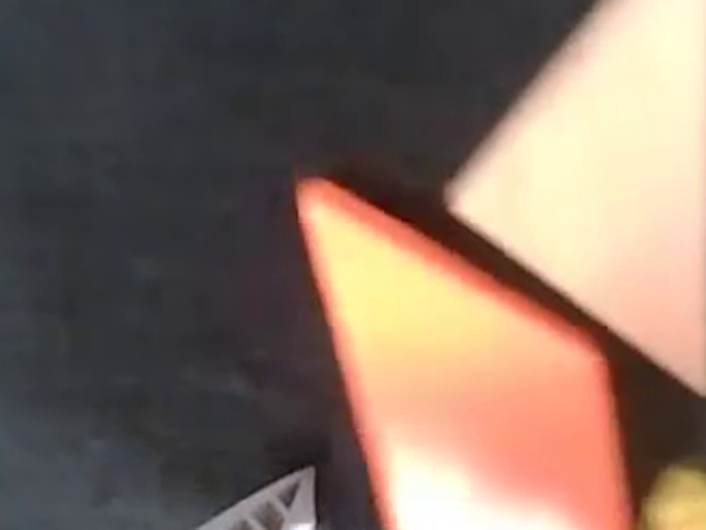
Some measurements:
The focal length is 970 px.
In camera coordinates, the point at (597, 269) has a depth of 0.097 meters.
From the viewpoint of this photo, the point at (157, 310) is 0.099 meters away.
The distance of the point at (174, 254) from the point at (215, 391) is about 0.016 meters.
In this image, the depth of the point at (215, 391) is roughly 0.102 meters.
Measured from the camera, the point at (659, 116) is 0.091 meters away.
The distance between the lens and the point at (174, 254) is 0.096 meters.
